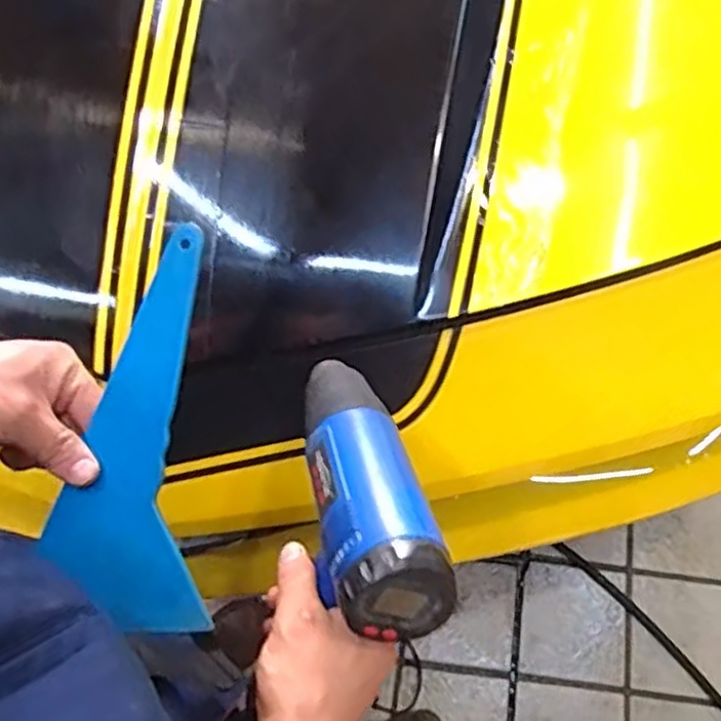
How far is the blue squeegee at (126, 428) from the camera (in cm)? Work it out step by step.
Endpoints: (179, 223), (187, 635)
Actual size ≈ 26.5 cm
Size in the image = sqrt((187 - 179)^2 + (635 - 223)^2) = 412 px
Focal length ≈ 710 px
Depth = focal length * actual size / size in the image = 710 * 26.5 / 412 = 45.7 cm
